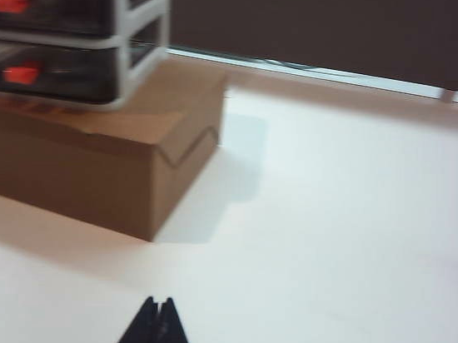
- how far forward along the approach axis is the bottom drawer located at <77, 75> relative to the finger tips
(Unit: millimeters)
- 213 millimeters
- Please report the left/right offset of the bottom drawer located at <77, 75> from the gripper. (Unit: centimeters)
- 8.4 centimeters to the left
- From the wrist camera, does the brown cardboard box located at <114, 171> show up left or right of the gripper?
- left
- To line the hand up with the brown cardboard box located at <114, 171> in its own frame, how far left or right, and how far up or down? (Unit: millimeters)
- 56 millimeters to the left, then 69 millimeters down
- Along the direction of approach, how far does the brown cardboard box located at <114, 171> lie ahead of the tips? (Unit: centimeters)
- 17.5 centimeters
